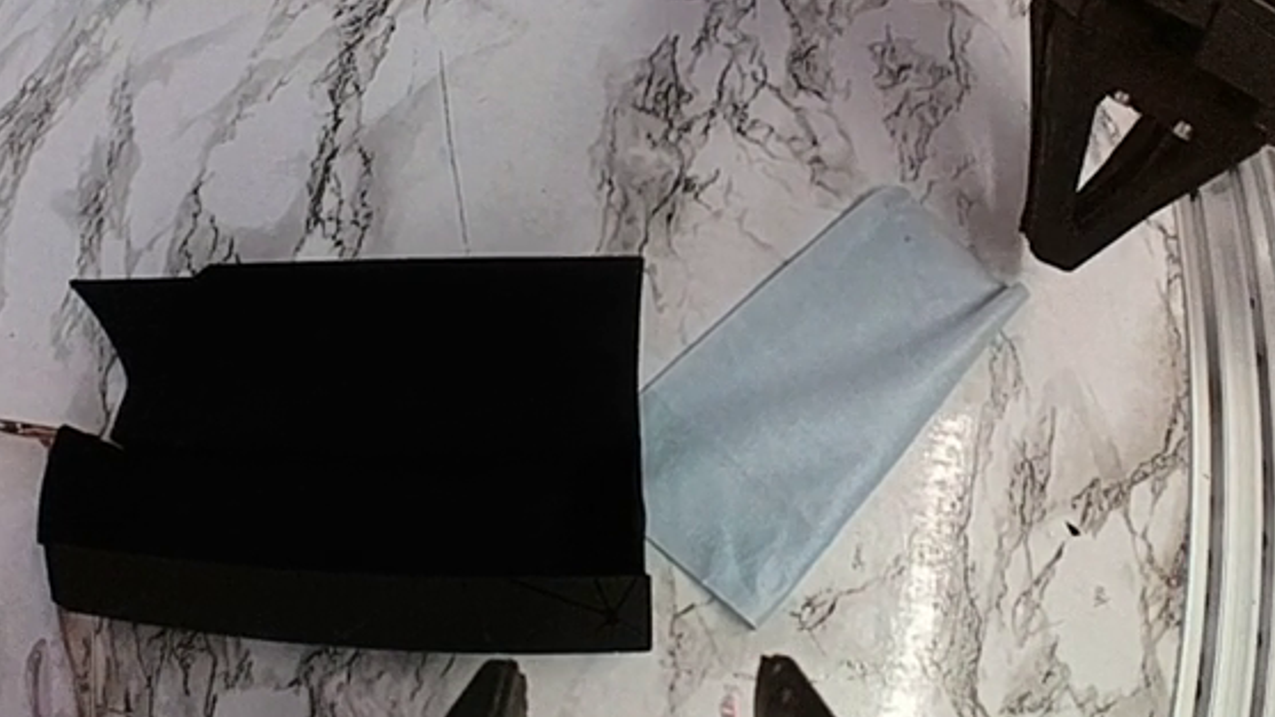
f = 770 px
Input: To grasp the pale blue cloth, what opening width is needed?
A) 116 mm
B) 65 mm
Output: B) 65 mm
